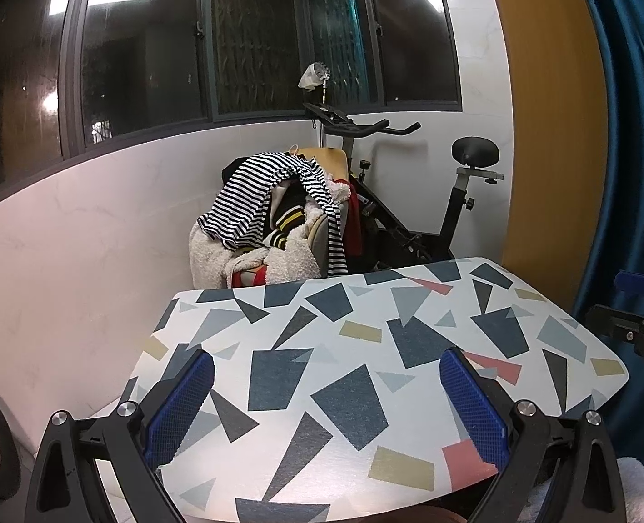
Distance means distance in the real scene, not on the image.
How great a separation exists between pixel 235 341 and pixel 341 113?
1247 mm

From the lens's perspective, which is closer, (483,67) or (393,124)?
(483,67)

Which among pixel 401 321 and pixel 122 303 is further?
pixel 122 303

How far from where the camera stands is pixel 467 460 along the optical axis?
0.260m

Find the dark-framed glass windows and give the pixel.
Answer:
(254,44)

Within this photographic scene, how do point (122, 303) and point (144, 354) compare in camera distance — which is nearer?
point (144, 354)

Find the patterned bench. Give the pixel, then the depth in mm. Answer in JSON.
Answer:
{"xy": [372, 331], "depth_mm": 538}

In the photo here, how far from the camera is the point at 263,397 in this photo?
1.346ft

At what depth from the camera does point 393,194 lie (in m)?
1.513

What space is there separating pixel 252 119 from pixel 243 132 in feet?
0.623

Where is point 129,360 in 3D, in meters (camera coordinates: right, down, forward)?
(-0.867, 0.436, 0.980)

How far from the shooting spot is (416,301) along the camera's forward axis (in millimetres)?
614

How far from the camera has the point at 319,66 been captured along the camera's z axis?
1.478 metres

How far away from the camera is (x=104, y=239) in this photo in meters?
0.839

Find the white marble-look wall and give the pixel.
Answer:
(77, 221)

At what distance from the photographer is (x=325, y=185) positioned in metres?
0.986

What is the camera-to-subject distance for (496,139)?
1035 millimetres

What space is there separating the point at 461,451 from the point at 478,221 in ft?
4.042

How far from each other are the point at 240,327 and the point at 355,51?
184.0 cm

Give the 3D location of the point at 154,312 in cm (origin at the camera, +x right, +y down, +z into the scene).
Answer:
(-74.3, 22.2, 106.5)
